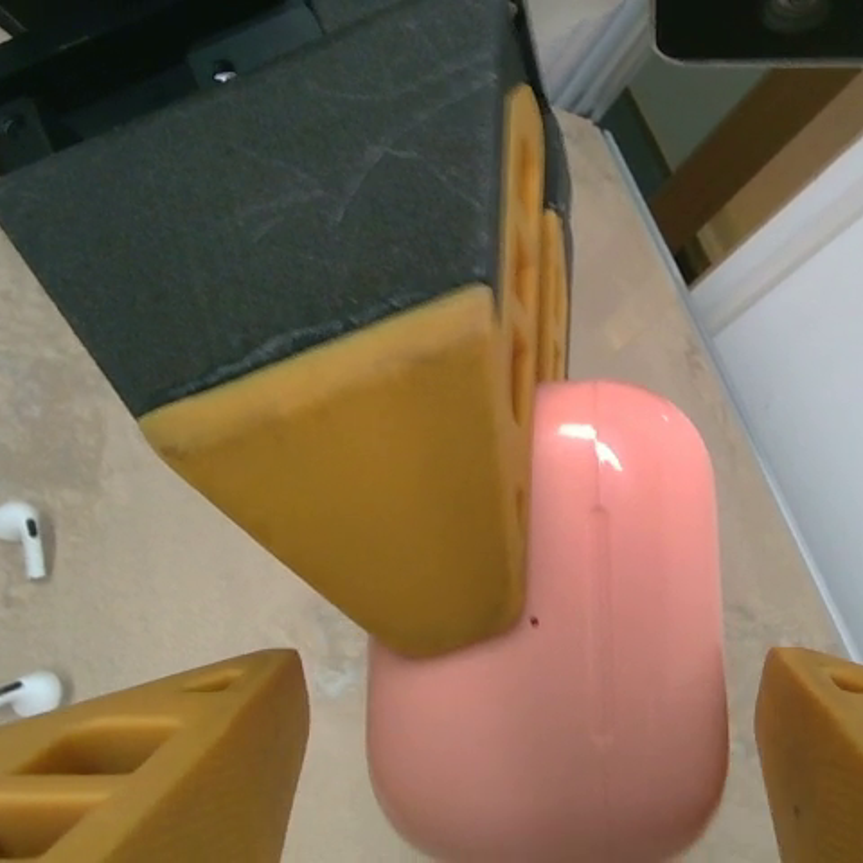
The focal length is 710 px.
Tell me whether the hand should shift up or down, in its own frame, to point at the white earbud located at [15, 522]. down
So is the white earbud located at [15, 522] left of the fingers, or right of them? left
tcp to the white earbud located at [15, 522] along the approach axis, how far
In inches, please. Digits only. 6.2
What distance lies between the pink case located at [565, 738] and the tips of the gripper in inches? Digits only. 0.6
